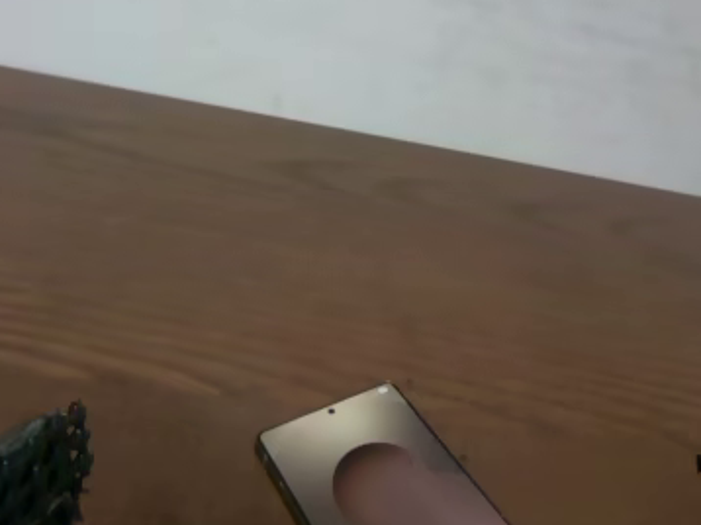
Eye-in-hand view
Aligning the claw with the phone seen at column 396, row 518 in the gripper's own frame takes 0.2 in to the left and 6.0 in down.
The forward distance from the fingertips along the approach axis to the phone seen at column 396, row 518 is 4.5 in.
